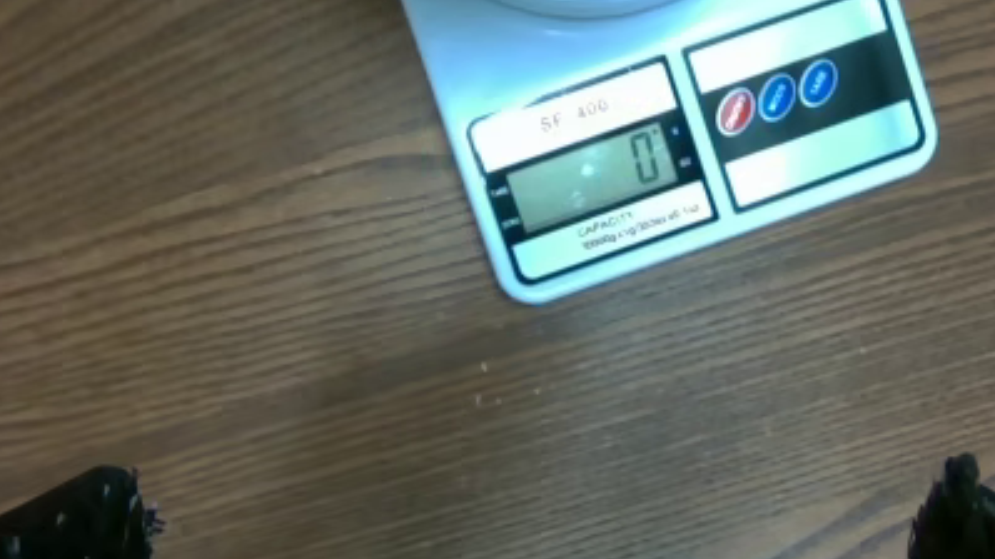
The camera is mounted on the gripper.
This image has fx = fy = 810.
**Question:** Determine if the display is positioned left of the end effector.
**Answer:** No

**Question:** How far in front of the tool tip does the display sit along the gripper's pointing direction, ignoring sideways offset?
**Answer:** 17.1 cm

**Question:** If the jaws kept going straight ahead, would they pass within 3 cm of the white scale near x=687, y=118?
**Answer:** No

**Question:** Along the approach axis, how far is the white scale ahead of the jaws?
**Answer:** 17.8 cm

